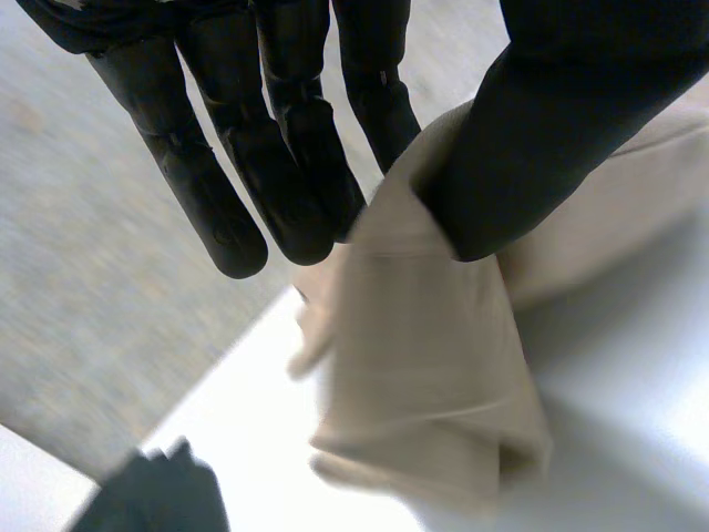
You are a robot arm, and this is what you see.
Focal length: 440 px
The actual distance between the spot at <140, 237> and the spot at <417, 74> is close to 19.3 inches.
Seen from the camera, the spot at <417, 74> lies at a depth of 27.5 inches.
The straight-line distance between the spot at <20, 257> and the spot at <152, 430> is 11.6 inches.
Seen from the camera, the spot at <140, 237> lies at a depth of 23.5 inches.
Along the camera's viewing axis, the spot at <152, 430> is 24.8 inches out.
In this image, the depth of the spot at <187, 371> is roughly 25.0 inches.
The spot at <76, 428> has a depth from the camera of 23.6 inches.
